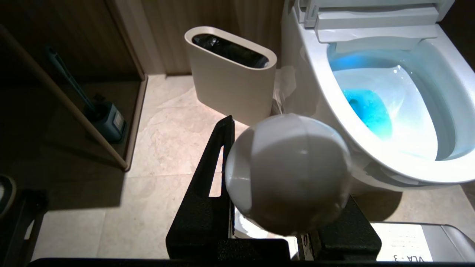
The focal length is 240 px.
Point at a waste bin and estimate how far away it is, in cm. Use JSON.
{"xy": [233, 63], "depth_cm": 71.7}
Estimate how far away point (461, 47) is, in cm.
82.4
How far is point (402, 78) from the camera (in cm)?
70.7
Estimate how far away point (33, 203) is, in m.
0.751
